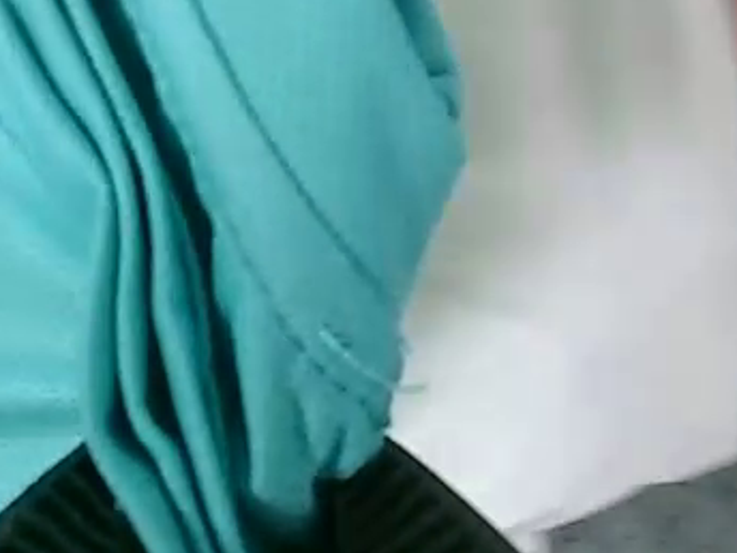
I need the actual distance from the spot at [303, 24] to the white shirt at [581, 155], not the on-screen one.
Approximately 111 mm
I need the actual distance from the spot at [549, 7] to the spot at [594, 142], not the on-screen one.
Approximately 29 mm
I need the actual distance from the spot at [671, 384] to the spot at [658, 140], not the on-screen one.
Approximately 53 mm
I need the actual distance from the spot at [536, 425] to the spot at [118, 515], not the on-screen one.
Approximately 129 mm
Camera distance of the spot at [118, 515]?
Approximately 105 mm
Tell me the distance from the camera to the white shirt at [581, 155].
Approximately 206 mm
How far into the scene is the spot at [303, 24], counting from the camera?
Approximately 107 mm
